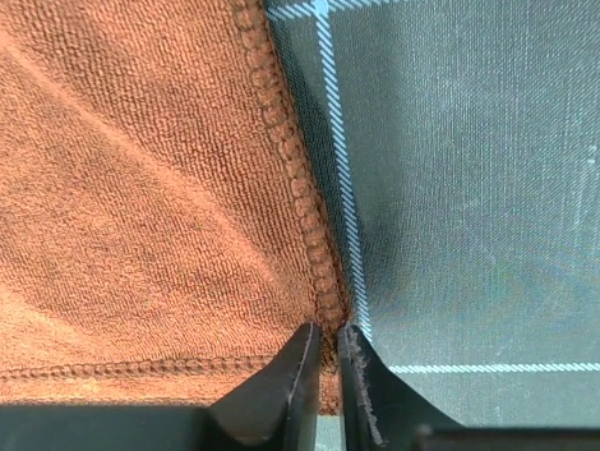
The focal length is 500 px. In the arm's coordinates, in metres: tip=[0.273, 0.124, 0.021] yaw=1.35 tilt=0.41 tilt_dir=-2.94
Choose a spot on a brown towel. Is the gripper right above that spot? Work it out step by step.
Brown towel: pixel (128, 243)
Going straight down, the gripper lands at: (327, 336)
Error right in the image: about -0.061 m
Error up in the image: about 0.024 m
Image right, in the arm's axes = (cos(yaw), sin(yaw)) = (cos(1.35), sin(1.35)) = (0.219, 0.976)
Image up, in the arm's axes = (-sin(yaw), cos(yaw)) = (-0.976, 0.219)
Move = error right * image right + error up * image up = -0.061 * (0.219, 0.976) + 0.024 * (-0.976, 0.219) = (-0.037, -0.054) m
New position = tip + move = (0.273, 0.124) + (-0.037, -0.054) = (0.236, 0.070) m
Length of the move = sqrt((-0.037)^2 + (-0.054)^2) = 0.065 m
Lined up (within 0.02 m)? 0.065 >= 0.02, so no
